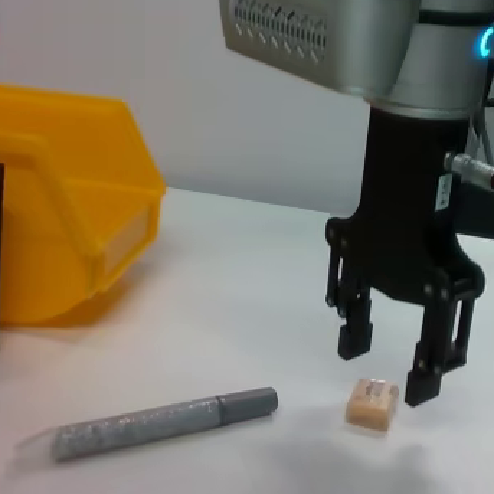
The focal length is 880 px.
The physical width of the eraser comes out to 25 mm.
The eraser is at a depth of 456 mm.
